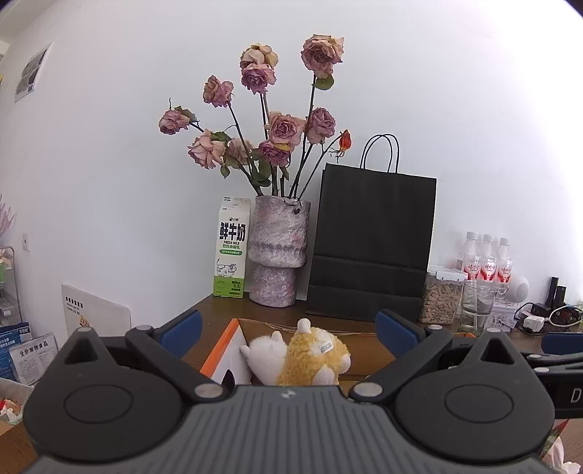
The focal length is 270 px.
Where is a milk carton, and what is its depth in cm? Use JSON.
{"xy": [233, 248], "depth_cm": 61.7}
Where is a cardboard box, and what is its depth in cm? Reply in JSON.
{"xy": [222, 352], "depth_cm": 24.3}
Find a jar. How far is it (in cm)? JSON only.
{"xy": [441, 295], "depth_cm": 54.4}
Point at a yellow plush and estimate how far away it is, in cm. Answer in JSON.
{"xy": [313, 359], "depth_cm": 21.4}
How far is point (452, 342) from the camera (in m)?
0.084
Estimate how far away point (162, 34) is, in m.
0.699
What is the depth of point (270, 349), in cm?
28.3
